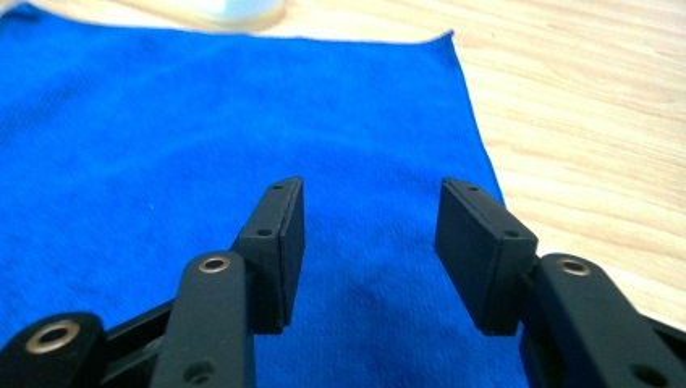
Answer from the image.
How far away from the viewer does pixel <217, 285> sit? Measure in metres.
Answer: I'd say 0.063 metres.
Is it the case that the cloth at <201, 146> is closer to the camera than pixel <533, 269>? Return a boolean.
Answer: False
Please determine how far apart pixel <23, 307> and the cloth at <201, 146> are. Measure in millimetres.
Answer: ~94 millimetres
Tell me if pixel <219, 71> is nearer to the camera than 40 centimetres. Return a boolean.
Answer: True
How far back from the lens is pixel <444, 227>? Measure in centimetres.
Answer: I'd say 10.3 centimetres.
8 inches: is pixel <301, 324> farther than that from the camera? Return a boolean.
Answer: False
